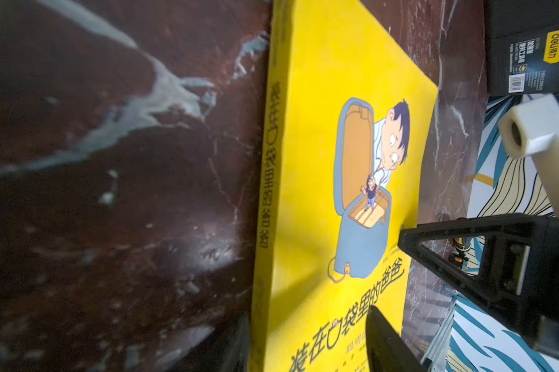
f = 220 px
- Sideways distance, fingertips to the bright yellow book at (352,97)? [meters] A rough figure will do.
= right: 0.02
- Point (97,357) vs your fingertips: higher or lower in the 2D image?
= lower
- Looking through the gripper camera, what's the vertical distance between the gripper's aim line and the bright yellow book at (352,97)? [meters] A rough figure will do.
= up: 0.08
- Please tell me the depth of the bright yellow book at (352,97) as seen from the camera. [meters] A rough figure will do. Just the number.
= 0.10
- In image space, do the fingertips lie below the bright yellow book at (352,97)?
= yes
